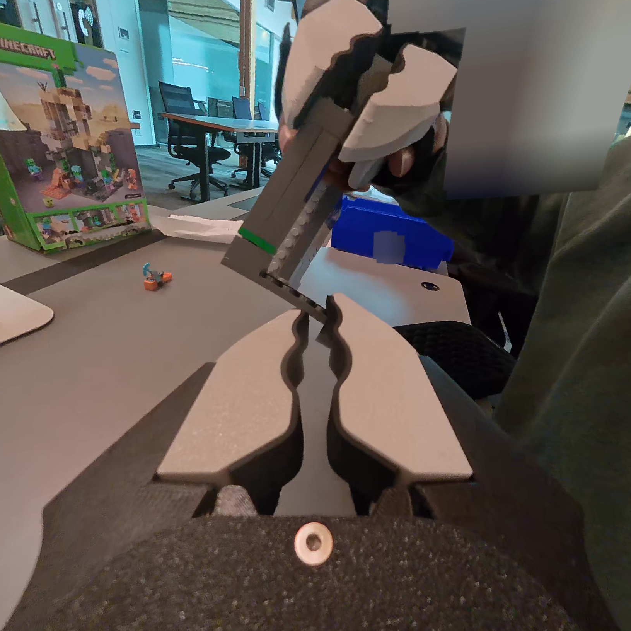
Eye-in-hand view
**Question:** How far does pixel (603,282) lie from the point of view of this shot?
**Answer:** 22.3 centimeters.

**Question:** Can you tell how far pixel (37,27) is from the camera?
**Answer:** 387.9 centimeters.

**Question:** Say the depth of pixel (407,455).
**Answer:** 6.5 centimeters.

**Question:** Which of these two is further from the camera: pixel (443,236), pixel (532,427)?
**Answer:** Pixel (443,236).

